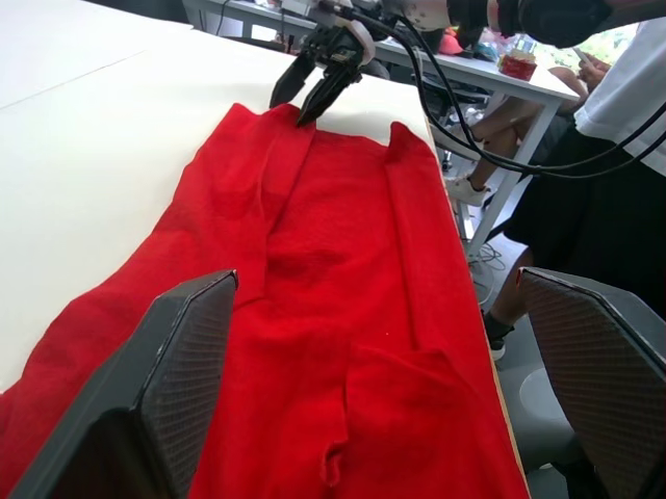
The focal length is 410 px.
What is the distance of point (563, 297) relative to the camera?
0.082 meters

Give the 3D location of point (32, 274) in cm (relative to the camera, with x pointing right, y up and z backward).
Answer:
(-16.2, -1.4, -21.8)

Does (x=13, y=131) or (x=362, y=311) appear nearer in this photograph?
(x=362, y=311)

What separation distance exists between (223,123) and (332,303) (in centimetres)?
23.4

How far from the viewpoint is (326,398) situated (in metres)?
0.183

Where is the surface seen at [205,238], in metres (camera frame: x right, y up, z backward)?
(-0.076, 0.006, -0.245)

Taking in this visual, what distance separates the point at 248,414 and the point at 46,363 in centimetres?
8.5

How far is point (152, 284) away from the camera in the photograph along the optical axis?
20.9 cm

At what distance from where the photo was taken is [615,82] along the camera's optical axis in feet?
2.395

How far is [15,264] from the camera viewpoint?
0.220 metres

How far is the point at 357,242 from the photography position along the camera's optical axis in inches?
11.43

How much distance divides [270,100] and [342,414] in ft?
1.387

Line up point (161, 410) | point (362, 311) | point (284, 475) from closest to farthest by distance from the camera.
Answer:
point (161, 410)
point (284, 475)
point (362, 311)

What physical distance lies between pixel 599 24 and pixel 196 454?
427 millimetres

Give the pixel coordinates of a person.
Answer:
(583, 218)

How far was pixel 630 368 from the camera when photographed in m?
0.064

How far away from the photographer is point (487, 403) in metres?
0.198

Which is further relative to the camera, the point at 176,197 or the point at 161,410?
the point at 176,197
